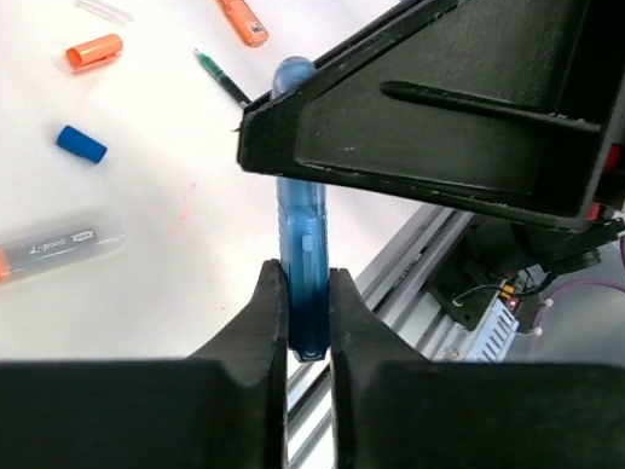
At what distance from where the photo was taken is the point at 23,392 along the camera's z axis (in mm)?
34

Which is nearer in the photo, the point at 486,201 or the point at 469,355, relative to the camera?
the point at 486,201

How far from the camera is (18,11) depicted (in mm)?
362

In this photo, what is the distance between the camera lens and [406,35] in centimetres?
10.0

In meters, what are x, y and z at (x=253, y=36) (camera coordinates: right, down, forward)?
(-0.058, -0.196, 0.461)

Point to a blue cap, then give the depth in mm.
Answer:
(81, 144), 340 mm

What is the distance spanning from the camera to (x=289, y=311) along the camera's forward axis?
0.418ft

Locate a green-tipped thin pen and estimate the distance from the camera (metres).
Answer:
[220,73], 0.433 metres

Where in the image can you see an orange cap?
(94,50)

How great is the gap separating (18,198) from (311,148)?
28.6 cm

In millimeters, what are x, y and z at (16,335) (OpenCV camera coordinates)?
(-179, 61, 289)

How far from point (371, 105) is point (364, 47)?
1.3 cm

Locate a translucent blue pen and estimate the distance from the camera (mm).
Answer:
[301,215], 123 mm

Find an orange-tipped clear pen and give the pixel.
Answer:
(38, 252)

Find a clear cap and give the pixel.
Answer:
[103,9]

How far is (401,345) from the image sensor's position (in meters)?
0.09

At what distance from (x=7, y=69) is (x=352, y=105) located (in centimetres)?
34.3

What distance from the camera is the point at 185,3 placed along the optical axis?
447 millimetres

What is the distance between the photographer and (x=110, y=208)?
13.55 inches

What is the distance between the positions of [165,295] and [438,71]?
11.19 inches

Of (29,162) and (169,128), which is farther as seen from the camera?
(169,128)

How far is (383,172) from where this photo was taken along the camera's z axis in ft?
0.37

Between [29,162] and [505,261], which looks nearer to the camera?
[29,162]
